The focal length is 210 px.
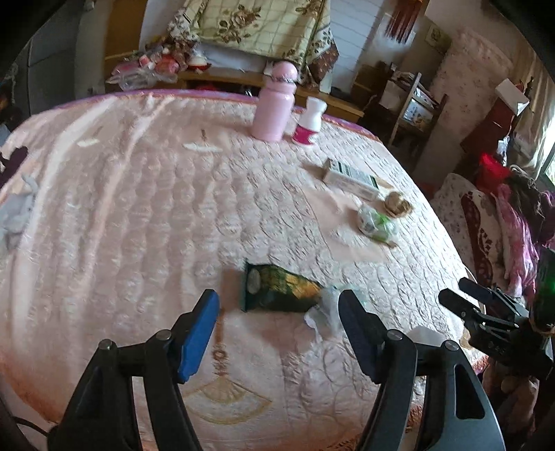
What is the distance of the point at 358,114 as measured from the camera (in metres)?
1.270

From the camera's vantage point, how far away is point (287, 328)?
0.185m

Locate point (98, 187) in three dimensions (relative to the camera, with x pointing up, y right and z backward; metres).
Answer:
(0.072, -0.256, -0.219)

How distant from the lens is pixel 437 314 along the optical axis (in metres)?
0.238

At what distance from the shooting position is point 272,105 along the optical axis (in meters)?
0.341

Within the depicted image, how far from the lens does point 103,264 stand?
16.6cm

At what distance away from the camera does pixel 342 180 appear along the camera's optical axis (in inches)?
13.55

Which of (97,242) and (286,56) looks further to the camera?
(286,56)

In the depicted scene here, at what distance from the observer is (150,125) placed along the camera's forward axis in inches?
13.85

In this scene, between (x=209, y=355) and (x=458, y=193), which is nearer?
(x=209, y=355)

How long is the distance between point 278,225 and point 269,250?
0.138ft

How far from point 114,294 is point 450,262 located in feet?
1.797

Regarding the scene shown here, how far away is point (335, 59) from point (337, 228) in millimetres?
1568

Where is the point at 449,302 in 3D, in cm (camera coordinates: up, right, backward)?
(-6.5, 17.3, -15.5)

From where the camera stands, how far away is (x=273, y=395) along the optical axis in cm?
14.2

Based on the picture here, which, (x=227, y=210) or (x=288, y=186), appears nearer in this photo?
(x=227, y=210)

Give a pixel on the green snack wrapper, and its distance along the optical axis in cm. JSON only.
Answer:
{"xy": [277, 289], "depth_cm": 18.2}

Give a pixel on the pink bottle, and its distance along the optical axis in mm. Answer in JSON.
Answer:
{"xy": [273, 103], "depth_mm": 338}

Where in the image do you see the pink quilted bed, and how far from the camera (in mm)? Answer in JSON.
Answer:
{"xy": [138, 215], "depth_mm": 215}

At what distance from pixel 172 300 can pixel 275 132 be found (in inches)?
14.03
